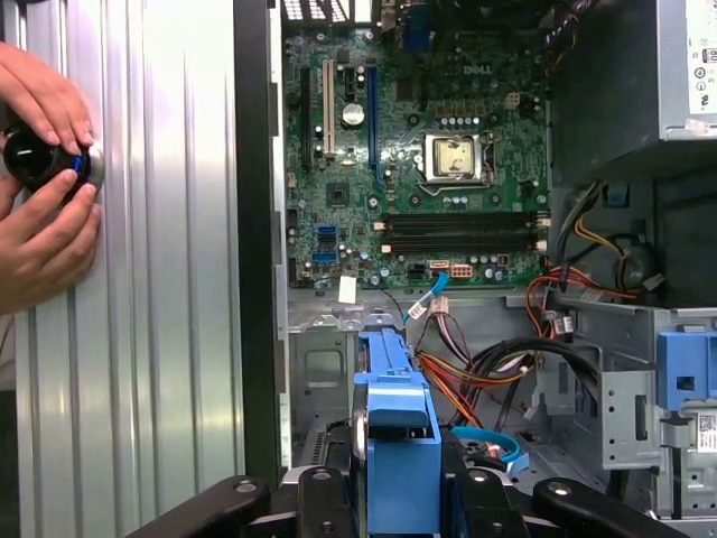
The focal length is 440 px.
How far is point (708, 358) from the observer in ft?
0.854

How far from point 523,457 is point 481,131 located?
0.949ft

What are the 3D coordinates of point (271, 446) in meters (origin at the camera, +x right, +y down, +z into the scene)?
(-0.051, 0.101, 0.259)

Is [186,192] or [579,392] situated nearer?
[579,392]

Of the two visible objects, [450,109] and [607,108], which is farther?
[450,109]

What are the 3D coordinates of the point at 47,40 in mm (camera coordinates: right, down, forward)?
(-303, -228, 428)

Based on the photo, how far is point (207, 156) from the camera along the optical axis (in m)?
0.430

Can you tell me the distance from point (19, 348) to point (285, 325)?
0.331m

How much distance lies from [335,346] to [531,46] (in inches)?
13.31

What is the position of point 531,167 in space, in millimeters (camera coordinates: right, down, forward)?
(163, -101, 416)

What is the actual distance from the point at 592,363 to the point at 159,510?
418 millimetres

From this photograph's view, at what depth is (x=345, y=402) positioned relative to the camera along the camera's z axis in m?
0.430

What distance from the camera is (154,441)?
43.2 cm

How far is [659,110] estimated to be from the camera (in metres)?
0.272

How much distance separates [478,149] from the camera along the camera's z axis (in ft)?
1.356

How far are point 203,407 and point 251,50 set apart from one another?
32.6 cm

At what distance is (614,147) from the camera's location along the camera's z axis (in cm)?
32.3

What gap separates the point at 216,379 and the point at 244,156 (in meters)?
0.255

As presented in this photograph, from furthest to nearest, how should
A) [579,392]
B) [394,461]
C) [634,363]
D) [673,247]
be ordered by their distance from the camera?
[673,247]
[579,392]
[634,363]
[394,461]

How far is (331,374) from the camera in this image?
0.430 meters

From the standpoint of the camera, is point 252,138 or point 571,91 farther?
point 571,91

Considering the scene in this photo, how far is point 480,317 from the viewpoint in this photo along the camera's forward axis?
42.8cm

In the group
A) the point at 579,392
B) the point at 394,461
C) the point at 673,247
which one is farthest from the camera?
the point at 673,247
